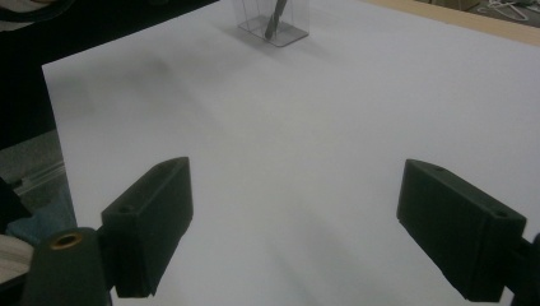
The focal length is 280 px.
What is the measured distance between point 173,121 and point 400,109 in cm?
26.1

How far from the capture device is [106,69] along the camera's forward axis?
454 millimetres

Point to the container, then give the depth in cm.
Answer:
(291, 28), 44.2 cm

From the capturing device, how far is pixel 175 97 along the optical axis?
37.2 cm

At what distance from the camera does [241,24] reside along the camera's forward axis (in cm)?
48.2

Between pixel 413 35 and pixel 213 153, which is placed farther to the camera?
pixel 413 35

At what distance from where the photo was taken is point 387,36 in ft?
1.293

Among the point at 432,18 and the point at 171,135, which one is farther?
the point at 432,18

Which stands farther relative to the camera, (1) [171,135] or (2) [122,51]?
(2) [122,51]

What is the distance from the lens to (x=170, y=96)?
1.236ft

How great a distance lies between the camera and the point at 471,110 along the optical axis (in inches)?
10.94

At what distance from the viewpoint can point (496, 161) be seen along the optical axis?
237 millimetres

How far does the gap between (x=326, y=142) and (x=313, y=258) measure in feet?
0.385

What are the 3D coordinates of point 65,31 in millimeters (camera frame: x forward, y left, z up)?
(742, 550, 331)

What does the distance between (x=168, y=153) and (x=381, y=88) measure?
253 millimetres

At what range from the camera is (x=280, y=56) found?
39.9 cm

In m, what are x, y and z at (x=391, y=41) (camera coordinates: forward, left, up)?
(0.383, -0.171, 0.156)

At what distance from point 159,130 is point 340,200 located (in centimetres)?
22.5
